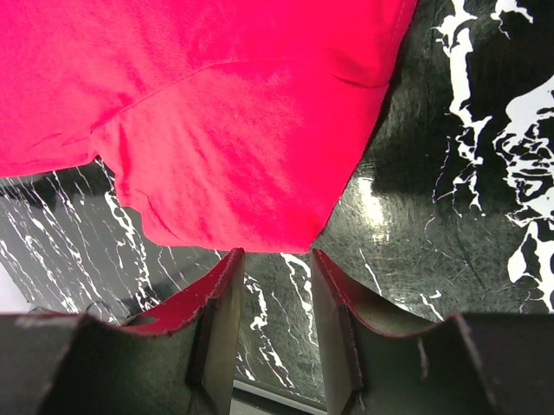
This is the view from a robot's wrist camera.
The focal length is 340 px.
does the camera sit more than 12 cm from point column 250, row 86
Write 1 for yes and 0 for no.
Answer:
1
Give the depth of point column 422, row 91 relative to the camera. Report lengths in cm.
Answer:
It's about 13.2 cm away.
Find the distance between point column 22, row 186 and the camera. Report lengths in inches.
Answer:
Estimated at 16.1 in.
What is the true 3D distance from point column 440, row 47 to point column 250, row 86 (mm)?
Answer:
Estimated: 85 mm.
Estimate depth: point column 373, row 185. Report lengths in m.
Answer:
Close to 0.162 m.
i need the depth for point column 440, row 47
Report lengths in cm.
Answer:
12.2 cm from the camera.
